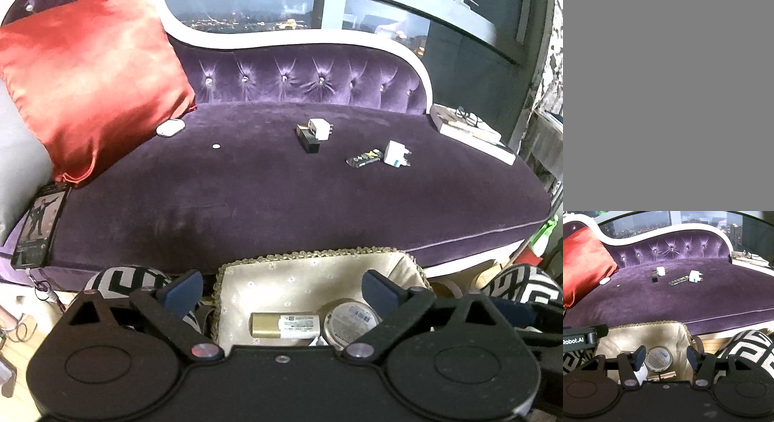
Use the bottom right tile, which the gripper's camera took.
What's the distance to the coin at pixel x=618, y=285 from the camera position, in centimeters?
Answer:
46.9 centimeters
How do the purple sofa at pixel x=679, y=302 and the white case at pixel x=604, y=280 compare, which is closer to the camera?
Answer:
The purple sofa
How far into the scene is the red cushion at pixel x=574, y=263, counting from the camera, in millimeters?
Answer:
387 millimeters
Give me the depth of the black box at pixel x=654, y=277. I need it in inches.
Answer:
17.0 inches
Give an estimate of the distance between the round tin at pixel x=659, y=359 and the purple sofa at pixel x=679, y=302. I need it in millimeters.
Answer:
167 millimeters
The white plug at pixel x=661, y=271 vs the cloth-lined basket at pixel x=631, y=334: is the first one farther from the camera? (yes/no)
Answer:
Yes
